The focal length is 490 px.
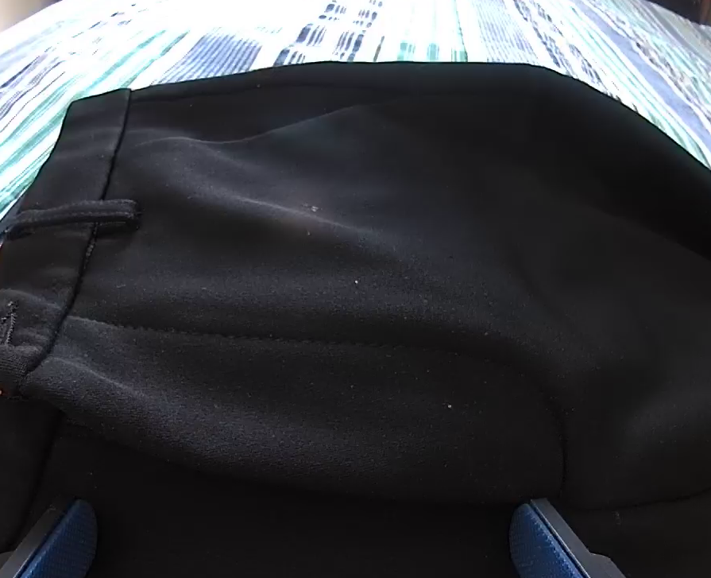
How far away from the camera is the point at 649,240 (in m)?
0.168

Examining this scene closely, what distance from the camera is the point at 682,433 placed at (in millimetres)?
108

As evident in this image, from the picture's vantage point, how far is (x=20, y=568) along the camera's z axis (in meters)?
0.063

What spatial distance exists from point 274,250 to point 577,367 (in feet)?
0.301

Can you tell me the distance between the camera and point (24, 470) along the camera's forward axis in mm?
98

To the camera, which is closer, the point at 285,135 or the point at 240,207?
the point at 240,207

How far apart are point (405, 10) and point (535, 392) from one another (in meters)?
0.416

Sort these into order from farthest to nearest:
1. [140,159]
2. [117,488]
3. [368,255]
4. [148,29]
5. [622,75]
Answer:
[622,75] → [148,29] → [140,159] → [368,255] → [117,488]

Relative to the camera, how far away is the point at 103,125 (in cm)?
19.8

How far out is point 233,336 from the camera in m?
0.121

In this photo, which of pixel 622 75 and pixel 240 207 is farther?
pixel 622 75

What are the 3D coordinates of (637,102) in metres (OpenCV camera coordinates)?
(0.247, -0.169, 0.356)

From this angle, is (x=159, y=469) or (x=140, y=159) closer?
(x=159, y=469)

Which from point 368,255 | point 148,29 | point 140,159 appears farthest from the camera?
point 148,29

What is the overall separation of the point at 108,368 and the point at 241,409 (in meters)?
0.036

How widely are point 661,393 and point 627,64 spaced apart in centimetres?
51.3

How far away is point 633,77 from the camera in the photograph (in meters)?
0.427

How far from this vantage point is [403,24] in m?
0.378

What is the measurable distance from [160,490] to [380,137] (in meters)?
0.155

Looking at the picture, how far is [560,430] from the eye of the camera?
114 mm

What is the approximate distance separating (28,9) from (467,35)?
2.229 m

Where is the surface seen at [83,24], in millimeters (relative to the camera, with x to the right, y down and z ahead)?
(-242, -262, 363)

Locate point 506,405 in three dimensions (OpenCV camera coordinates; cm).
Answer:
(3.8, 2.8, 11.6)
